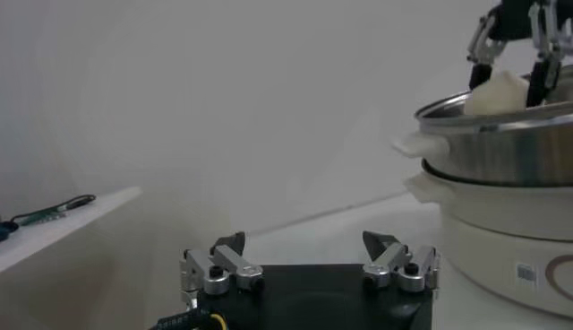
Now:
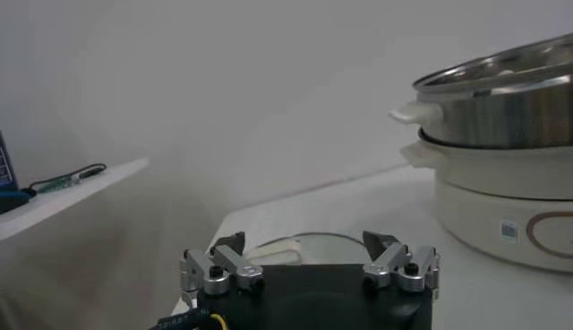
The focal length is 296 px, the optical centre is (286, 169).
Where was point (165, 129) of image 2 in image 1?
[158, 159]
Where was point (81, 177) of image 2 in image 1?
[68, 208]
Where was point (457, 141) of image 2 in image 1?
[463, 176]
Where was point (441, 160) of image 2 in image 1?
[448, 195]
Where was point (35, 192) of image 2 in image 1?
[17, 225]
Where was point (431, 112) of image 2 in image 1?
[436, 145]
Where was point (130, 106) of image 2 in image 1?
[122, 135]
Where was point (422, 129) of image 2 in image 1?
[425, 160]
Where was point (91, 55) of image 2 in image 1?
[85, 84]
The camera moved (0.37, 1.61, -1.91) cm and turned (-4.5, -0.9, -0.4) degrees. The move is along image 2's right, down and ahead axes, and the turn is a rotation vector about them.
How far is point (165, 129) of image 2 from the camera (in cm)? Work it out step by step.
In image 1: (158, 159)
Lens distortion: small
Without the rotation = (158, 159) rotated by (4.5, 0.9, 0.4) degrees = (163, 135)
Parallax in y = 135 − 129 = 6 px, too small to triangulate
Depth by eye ≈ 74.0 cm
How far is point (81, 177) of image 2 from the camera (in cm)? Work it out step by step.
In image 1: (68, 208)
Lens distortion: small
Without the rotation = (68, 208) rotated by (4.5, 0.9, 0.4) degrees = (76, 183)
Parallax in y = 183 − 177 = 6 px, too small to triangulate
Depth by eye ≈ 59.8 cm
